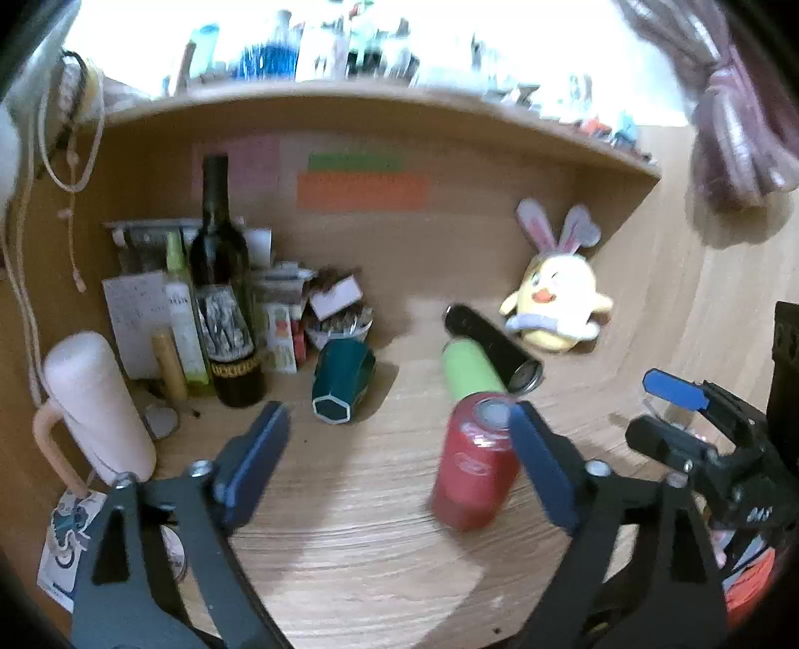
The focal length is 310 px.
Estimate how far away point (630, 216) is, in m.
0.39
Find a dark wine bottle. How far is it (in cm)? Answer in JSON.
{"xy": [217, 255], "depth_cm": 26.6}
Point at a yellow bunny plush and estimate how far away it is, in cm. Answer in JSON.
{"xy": [556, 298], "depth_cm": 46.7}
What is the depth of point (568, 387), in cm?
42.5
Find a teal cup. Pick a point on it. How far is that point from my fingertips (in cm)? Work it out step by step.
Where the fingertips would meet: at (398, 403), depth ≈ 13.1 cm
Teal cup: at (345, 366), depth ≈ 34.0 cm
Forward = object depth − fingertip depth = 34.0 − 13.1 = 20.9 cm
Right of the fingertips ≈ -6.1 cm
Down from the fingertips ≈ 1.3 cm
Straight-line distance = √(forward² + right² + down²) = √(20.9² + (-6.1)² + 1.3²) = 21.8 cm
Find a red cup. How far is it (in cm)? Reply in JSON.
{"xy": [478, 470], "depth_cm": 17.1}
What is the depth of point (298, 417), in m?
0.34
